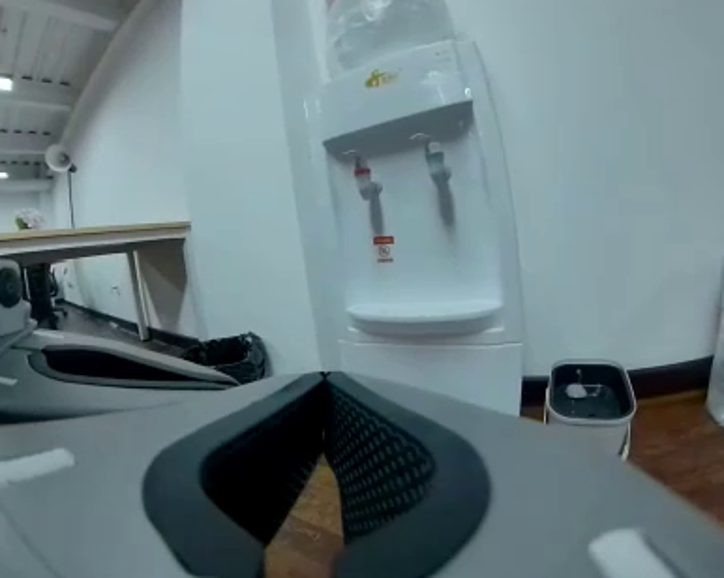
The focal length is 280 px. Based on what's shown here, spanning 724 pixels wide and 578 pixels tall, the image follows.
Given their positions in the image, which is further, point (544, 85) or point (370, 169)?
point (544, 85)

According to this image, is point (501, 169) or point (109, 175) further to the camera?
point (109, 175)

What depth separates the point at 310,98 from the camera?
39.9 centimetres

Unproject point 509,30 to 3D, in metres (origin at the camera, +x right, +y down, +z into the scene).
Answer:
(0.407, -0.642, 0.509)

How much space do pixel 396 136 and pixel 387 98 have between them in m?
0.057

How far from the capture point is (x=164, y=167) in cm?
134.2

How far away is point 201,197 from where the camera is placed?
84.1 cm

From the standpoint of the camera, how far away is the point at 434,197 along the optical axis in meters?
0.396

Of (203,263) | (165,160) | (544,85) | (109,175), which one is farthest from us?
(109,175)

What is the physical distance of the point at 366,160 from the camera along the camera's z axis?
0.414m

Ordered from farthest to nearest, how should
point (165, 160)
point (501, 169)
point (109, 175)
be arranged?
point (109, 175), point (165, 160), point (501, 169)

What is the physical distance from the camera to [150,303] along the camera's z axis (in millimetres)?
1617

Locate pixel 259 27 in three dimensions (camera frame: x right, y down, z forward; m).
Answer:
(-0.299, -0.780, 0.593)

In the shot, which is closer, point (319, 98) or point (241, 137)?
point (319, 98)

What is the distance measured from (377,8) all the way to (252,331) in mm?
866

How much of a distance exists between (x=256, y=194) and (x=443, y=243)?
55.2 cm

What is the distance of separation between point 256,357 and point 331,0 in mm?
855

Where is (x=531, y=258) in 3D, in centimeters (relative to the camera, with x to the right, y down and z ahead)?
(41.1, -6.3, 63.7)

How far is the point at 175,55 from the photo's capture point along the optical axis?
3.780ft

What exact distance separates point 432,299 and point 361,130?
278mm

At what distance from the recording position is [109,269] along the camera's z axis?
6.391ft

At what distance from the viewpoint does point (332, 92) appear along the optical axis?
0.379m

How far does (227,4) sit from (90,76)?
3300 millimetres
